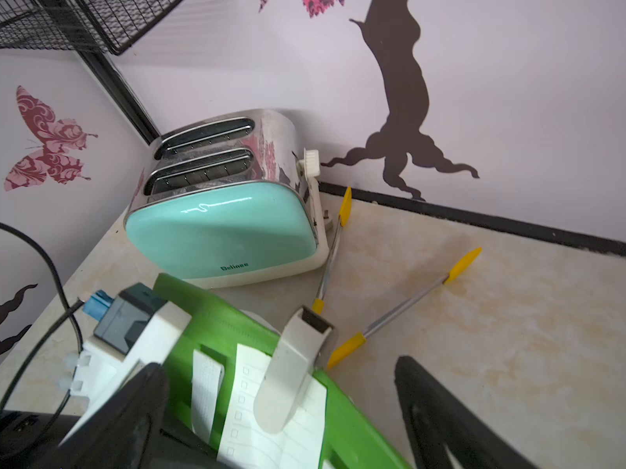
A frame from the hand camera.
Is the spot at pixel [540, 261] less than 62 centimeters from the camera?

yes

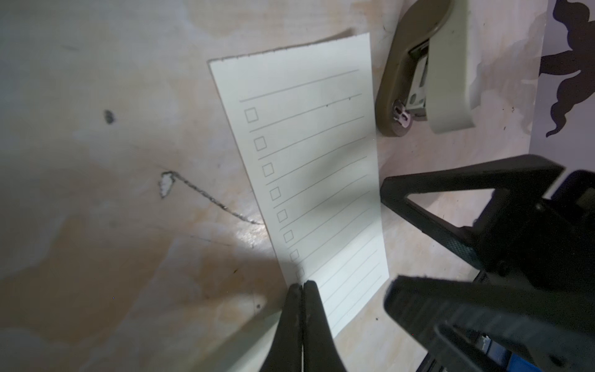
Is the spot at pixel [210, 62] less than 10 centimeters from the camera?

yes

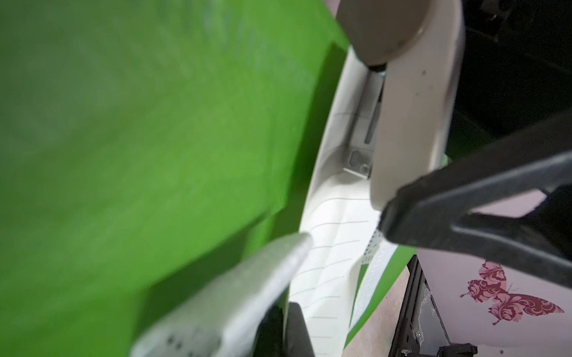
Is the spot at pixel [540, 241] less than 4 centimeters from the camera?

no

